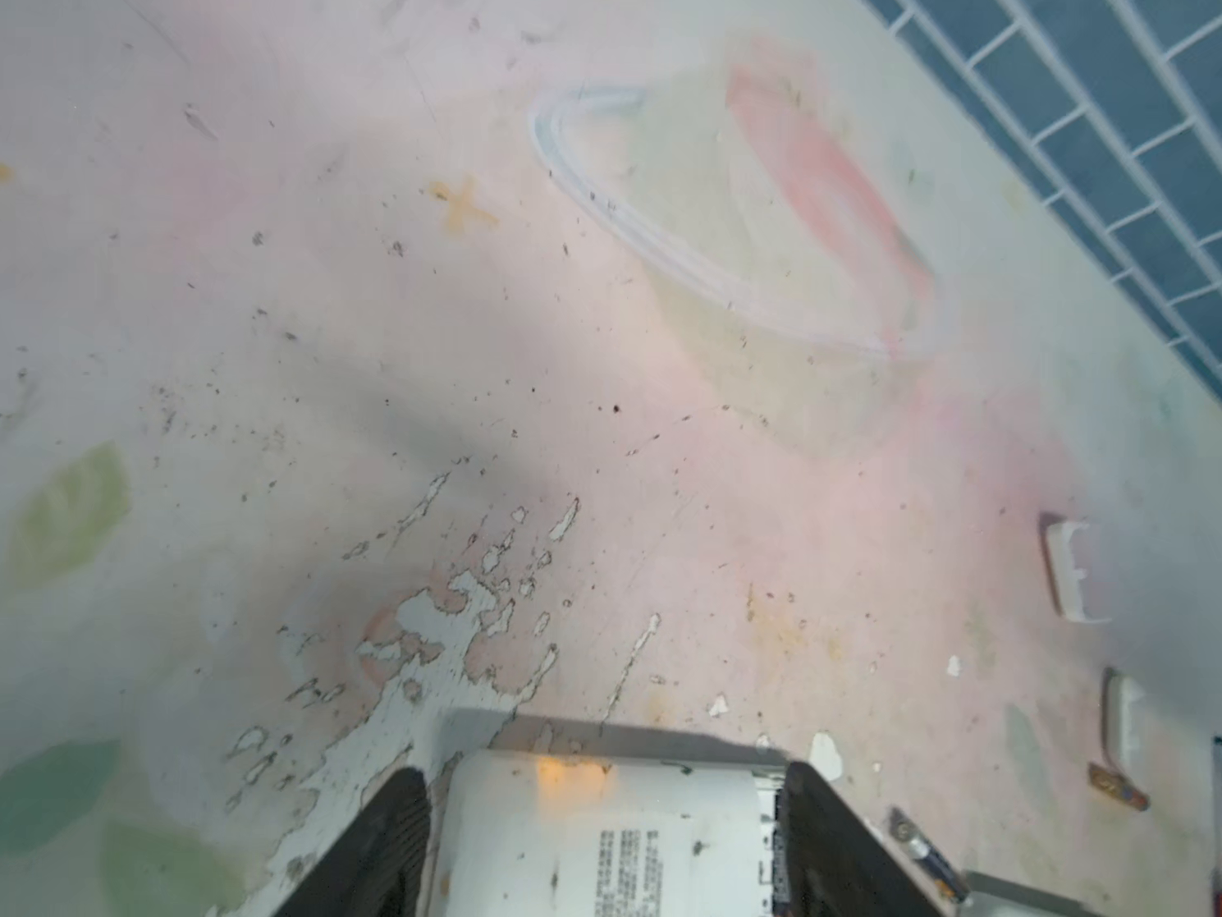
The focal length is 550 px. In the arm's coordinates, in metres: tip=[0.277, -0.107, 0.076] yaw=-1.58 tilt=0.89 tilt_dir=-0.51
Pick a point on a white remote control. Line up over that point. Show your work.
White remote control: at (599, 852)
Where the gripper would land: (463, 735)
Gap right in the picture ≈ 0.033 m
Gap up in the picture ≈ -0.028 m
Picture right, in the arm's axes = (cos(yaw), sin(yaw)) = (cos(-1.58), sin(-1.58)) = (-0.009, -1.000)
Picture up, in the arm's axes = (-sin(yaw), cos(yaw)) = (1.000, -0.009)
Move = gap right × picture right + gap up × picture up = 0.033 × (-0.009, -1.000) + (-0.028) × (1.000, -0.009) = (-0.028, -0.033) m
Target = tip + move = (0.277, -0.107) + (-0.028, -0.033) = (0.249, -0.140) m
Distance to move = √((-0.028)² + (-0.033)²) = 0.043 m
Lined up before the move (within 0.02 m)? 0.043 ≥ 0.02, so no
